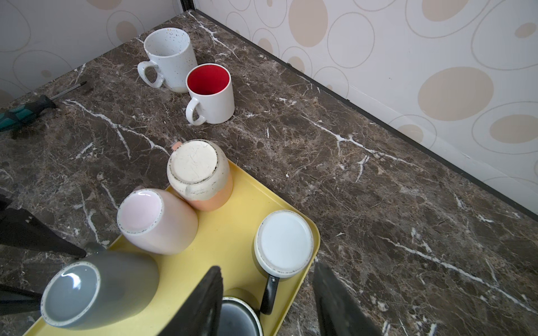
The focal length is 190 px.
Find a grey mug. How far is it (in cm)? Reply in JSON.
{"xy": [103, 288], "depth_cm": 19.8}
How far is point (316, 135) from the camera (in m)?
0.420
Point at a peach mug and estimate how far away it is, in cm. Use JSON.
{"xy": [199, 173], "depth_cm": 26.2}
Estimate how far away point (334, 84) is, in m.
0.498
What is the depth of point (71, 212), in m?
0.320
